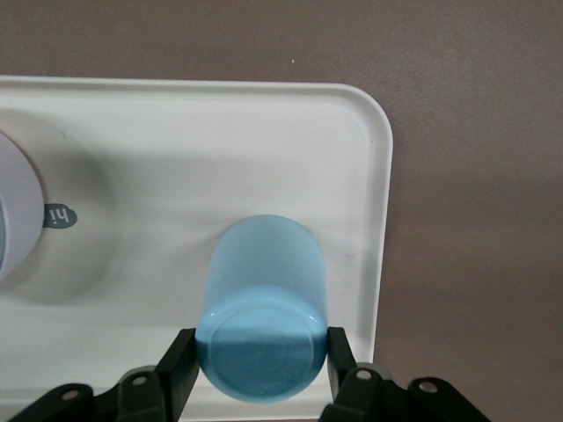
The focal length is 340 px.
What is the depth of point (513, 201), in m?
0.21
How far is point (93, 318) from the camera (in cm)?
22.0
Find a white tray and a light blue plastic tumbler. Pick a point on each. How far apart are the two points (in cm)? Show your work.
White tray: pixel (369, 157), depth ≈ 20.2 cm
Light blue plastic tumbler: pixel (262, 310), depth ≈ 13.7 cm
Difference in the image plane ≈ 9.4 cm
Depth difference = 20.2 - 13.7 = 6.5 cm
Total distance = √(difference in the image plane² + depth difference²) = √(9.4² + 6.5²) = 11.4 cm
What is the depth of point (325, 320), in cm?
14.8
